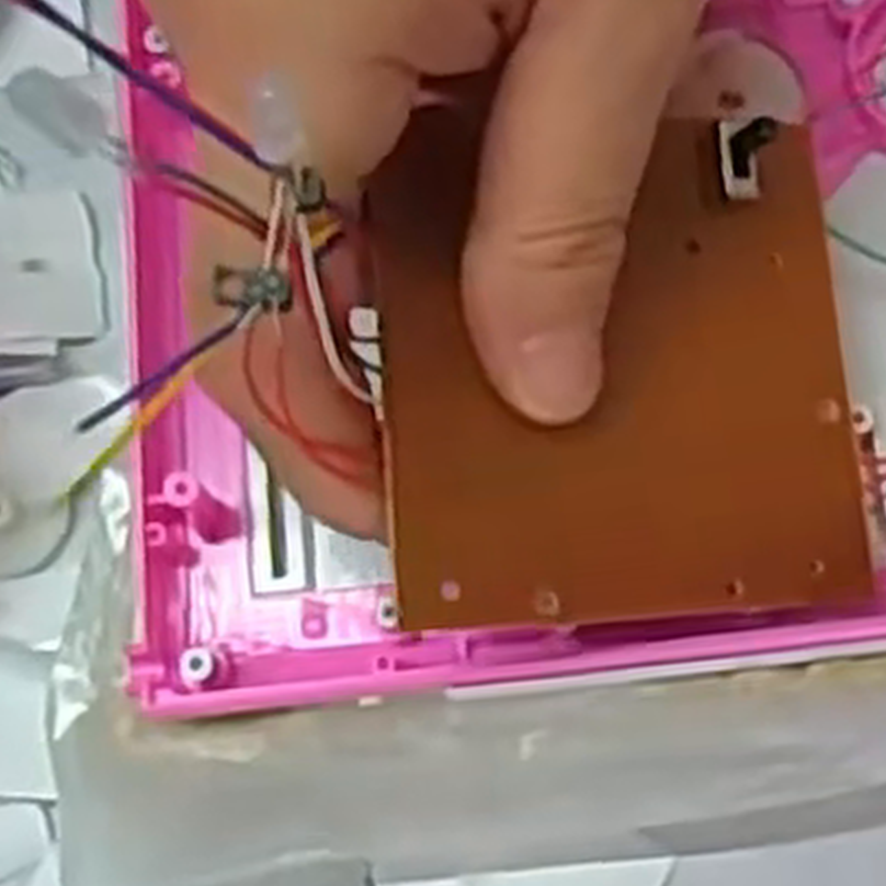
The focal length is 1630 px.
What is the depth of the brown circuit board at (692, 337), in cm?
23.2
